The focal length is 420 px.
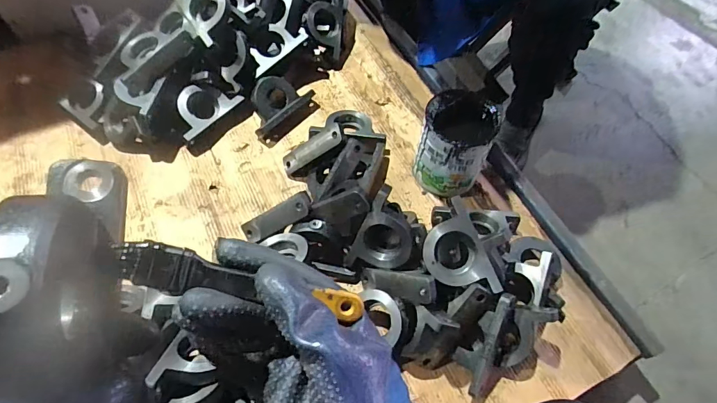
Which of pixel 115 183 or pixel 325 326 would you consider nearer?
pixel 325 326

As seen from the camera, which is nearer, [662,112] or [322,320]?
[322,320]

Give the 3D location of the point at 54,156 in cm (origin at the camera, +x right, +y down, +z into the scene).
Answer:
(-59.3, -8.7, 82.3)

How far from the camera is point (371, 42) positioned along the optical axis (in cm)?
104.2

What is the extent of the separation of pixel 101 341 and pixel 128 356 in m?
0.018

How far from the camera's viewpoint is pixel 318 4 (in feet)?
3.119

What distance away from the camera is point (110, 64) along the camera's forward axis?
2.736 feet

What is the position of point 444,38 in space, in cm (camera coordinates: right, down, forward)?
(20.2, -38.4, 99.4)

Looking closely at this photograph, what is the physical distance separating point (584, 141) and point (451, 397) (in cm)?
76.7

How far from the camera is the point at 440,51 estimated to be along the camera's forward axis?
3.313ft

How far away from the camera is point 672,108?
1179 millimetres

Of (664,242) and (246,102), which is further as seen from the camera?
(664,242)

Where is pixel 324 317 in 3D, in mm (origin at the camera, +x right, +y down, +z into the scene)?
(-17, 60, 219)

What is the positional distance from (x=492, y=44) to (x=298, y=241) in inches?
36.51

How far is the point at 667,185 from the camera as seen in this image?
100.4 centimetres

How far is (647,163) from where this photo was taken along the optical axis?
102.9 cm

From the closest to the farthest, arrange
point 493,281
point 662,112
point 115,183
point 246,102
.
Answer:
point 115,183 → point 493,281 → point 246,102 → point 662,112

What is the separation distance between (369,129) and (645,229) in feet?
2.295

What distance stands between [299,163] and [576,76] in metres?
0.884

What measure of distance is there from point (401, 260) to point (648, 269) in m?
0.676

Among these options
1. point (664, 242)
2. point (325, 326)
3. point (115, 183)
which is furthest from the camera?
point (664, 242)

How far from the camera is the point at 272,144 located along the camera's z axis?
0.869 metres

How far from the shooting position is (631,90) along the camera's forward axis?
116.8 centimetres
